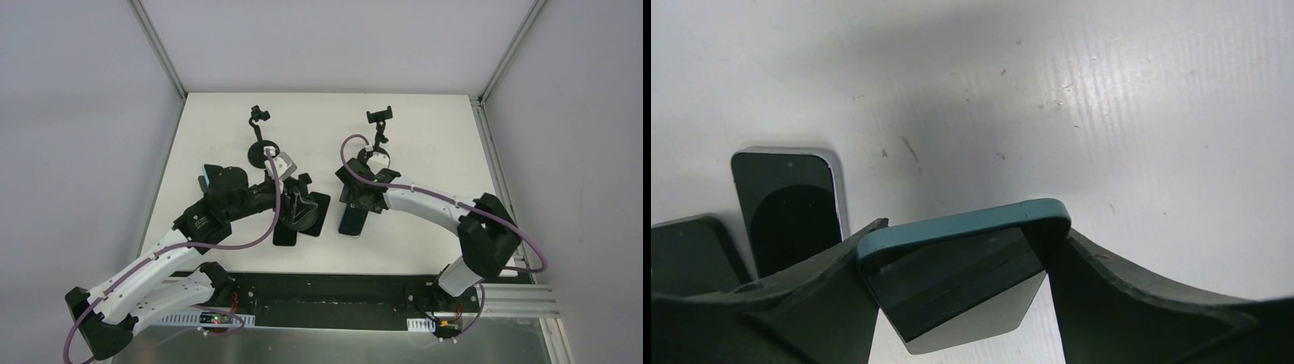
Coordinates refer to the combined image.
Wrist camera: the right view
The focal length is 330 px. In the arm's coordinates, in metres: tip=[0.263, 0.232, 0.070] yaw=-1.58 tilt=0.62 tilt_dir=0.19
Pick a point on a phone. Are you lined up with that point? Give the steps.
Phone: at (954, 267)
Where the gripper would land, going straight down: (969, 223)
Offset right in the picture ≈ 0.000 m
Offset up in the picture ≈ -0.001 m
Picture right, in the arm's axes = (cos(yaw), sin(yaw)) = (cos(-1.58), sin(-1.58)) = (-0.009, -1.000)
Picture up, in the arm's axes = (-sin(yaw), cos(yaw)) = (1.000, -0.009)
Move = offset right * picture right + offset up * picture up = 0.000 * (-0.009, -1.000) + (-0.001) * (1.000, -0.009) = (-0.001, 0.000) m
New position = tip + move = (0.263, 0.232) + (-0.001, 0.000) = (0.262, 0.232) m
Distance to move = sqrt((-0.001)^2 + 0.000^2) = 0.001 m
Lined up (within 0.02 m)? 0.001 < 0.02, so yes
